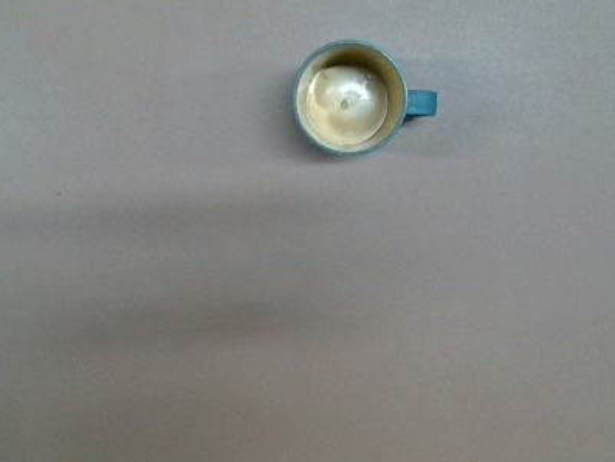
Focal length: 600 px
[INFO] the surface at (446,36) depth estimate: 51.7 centimeters
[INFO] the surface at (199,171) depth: 54.8 centimeters
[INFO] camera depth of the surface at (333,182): 54.3 centimeters
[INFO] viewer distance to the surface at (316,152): 53.9 centimeters
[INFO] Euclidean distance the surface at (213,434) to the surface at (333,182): 27.9 centimeters
